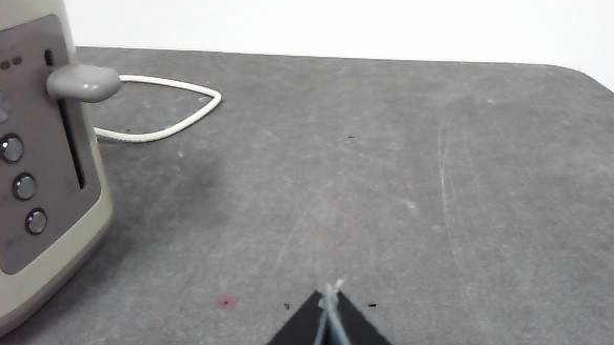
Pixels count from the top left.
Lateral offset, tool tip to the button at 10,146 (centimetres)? Left: 14.9 cm.
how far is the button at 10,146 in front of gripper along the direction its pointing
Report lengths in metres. About 0.099 m.
